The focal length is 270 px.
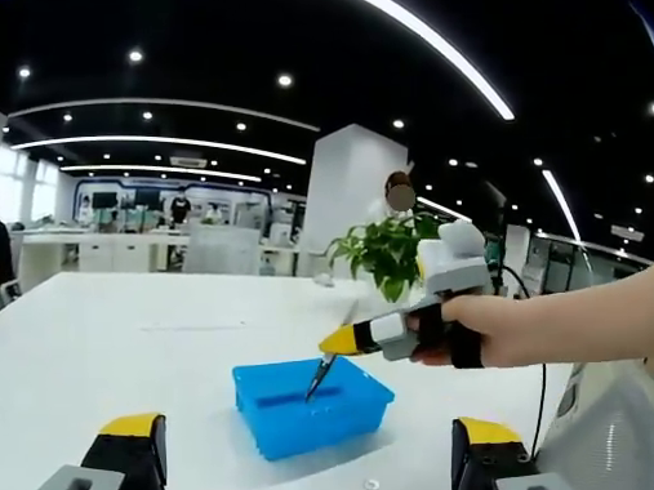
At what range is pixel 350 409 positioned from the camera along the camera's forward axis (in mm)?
243

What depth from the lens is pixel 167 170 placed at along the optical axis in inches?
175.31

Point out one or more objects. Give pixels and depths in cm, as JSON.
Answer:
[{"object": "ceiling lights", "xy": [285, 79], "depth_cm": 267.0}]

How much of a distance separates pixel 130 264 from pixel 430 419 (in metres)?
2.606

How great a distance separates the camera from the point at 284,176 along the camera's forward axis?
5.207m

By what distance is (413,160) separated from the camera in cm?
417.8

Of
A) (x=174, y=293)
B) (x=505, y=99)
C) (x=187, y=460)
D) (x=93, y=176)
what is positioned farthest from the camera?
(x=93, y=176)

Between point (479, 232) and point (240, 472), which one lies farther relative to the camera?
point (479, 232)

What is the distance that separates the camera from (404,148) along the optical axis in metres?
3.742

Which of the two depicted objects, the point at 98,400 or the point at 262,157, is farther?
the point at 262,157

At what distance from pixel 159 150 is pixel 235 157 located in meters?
1.545

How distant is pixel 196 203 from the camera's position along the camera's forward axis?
468.3 cm

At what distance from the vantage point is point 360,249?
0.832m

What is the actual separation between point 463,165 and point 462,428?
4.568 meters

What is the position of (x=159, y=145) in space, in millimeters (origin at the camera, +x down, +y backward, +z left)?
(-2061, -4270, 3126)

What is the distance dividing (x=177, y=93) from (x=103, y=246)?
217.5 centimetres

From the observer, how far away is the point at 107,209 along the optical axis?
12.433 feet

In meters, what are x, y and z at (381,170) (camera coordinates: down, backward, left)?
(-1.016, -3.555, -0.730)
